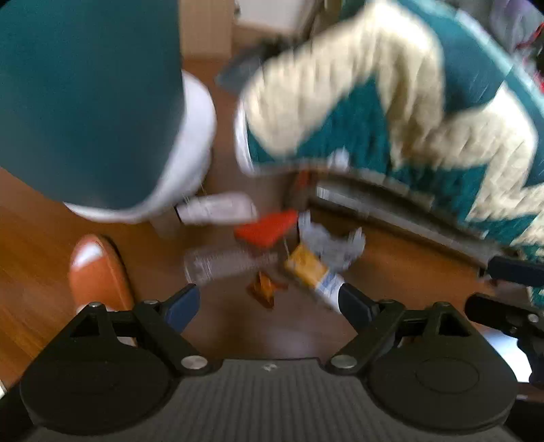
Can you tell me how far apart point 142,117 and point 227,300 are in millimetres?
326

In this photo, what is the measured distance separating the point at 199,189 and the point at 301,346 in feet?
1.14

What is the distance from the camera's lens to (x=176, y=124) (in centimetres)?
28.3

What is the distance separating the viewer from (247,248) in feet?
1.48

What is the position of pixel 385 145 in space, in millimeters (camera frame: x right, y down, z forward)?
(118, -84, 233)

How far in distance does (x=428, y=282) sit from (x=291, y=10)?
0.77 meters

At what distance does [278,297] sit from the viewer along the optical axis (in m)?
0.43

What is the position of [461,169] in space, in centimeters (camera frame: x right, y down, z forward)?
(19.1, -5.7, 19.7)

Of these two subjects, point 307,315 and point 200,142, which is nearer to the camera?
point 200,142

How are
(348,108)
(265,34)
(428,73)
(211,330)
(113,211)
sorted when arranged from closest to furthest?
(428,73) → (348,108) → (113,211) → (211,330) → (265,34)

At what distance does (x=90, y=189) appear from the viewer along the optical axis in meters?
0.20

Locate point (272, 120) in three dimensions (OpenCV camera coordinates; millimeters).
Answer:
(2, -83, 185)

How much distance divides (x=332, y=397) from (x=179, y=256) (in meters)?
0.43

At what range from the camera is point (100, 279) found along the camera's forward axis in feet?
1.17

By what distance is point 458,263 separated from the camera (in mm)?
503

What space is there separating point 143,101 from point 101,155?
0.06 metres

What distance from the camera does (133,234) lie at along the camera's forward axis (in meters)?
0.43

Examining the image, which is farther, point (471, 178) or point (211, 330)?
point (211, 330)

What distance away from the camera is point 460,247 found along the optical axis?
398 mm

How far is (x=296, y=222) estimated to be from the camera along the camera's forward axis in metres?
0.48

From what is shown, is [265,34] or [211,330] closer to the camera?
[211,330]

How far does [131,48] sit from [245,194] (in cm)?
37.0

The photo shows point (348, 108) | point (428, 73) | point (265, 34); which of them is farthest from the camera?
point (265, 34)
